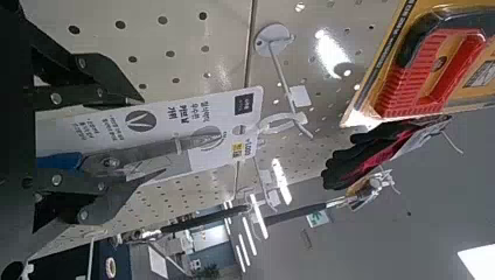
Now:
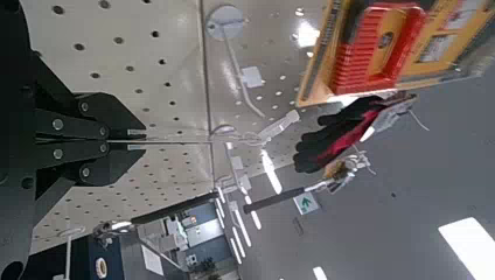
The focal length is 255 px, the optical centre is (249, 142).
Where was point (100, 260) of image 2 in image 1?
[110, 260]
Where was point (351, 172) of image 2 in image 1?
[376, 190]
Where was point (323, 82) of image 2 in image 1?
[370, 104]
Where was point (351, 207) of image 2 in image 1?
[364, 223]
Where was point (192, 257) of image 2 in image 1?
[196, 262]
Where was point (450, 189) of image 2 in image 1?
[471, 212]
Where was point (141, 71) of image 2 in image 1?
[185, 83]
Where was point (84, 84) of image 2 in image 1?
hidden
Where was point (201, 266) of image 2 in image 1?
[204, 272]
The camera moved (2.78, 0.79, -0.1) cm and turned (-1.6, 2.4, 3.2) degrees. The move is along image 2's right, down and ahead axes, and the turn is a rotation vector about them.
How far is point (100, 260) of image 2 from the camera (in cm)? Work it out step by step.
Match in image 1: (110, 260)
Lens distortion: small
With the camera's turn undone = (110, 260) rotated by (1.6, -2.4, -3.2) degrees = (105, 262)
Parallax in x = 105 - 100 = 5 px, too small to triangulate
Depth by eye ~ 153.8 cm
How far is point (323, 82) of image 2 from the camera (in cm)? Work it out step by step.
Match in image 1: (370, 104)
Lens distortion: small
With the camera's turn undone = (370, 104) rotated by (1.6, -2.4, -3.2) degrees = (355, 91)
Parallax in x = 355 - 323 = 32 px
Pixels from centre = 355 - 249 = 106 px
Depth = (focal length * move right - pixels from centre * move ahead) / parallax = (255 * 2.78 - 106 * (-0.1)) / 32 = (708.9 - (-10.6)) / 32 = 719.5 / 32 = 22.5 cm
